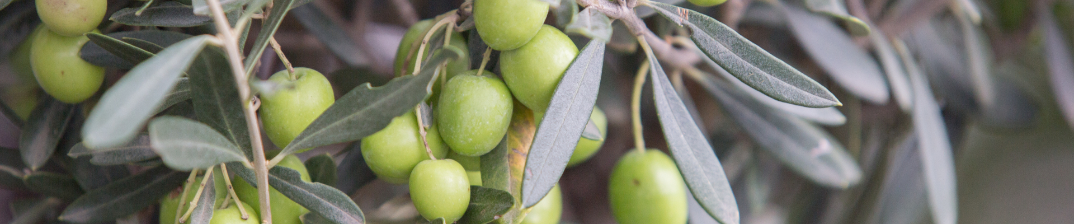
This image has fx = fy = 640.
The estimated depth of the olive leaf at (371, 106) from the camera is 15 cm.
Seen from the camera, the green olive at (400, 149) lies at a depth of 18 cm.
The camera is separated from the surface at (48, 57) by 19 cm.
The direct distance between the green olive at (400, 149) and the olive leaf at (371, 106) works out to 3 cm.
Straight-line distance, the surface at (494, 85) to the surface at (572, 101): 2 cm.
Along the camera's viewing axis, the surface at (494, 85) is 18 cm out.
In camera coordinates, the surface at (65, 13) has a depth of 17 cm.
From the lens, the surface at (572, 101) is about 17 cm away.
